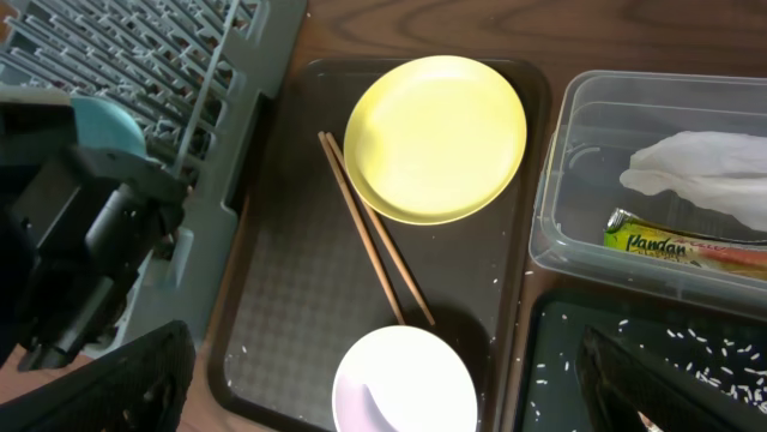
1. How far does the hand have to reach forward to get level with the white bowl at (403, 385)? A rough figure will do.
About 18 cm.
2. How far would my fingertips travel in a straight line to get to the yellow plate at (435, 138)? A rough figure will do.
About 34 cm.
3. Before grasping, in my camera's picture, do I need to go up or down to point straight at the white bowl at (403, 385)?
Down.
4. What's the lateral misalignment of the white bowl at (403, 385) relative to the jaws? A rough figure will do.
Right by 2 cm.
